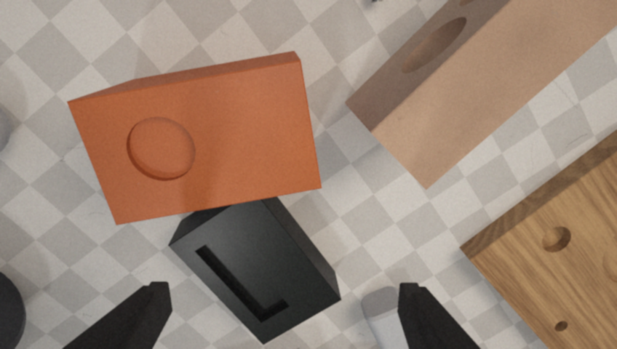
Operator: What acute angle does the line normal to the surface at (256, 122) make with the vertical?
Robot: 0 degrees
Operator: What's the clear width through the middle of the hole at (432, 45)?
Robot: 3.2 centimeters
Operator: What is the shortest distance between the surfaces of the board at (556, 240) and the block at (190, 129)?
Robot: 11.9 centimeters
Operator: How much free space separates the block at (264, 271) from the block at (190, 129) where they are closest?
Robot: 1.0 centimeters
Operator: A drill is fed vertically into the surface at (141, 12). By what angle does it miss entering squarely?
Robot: 0 degrees
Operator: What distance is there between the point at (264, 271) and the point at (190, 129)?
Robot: 9.8 centimeters
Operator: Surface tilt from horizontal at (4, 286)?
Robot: 90 degrees
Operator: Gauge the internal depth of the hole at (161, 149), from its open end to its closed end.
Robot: 0.3 centimeters
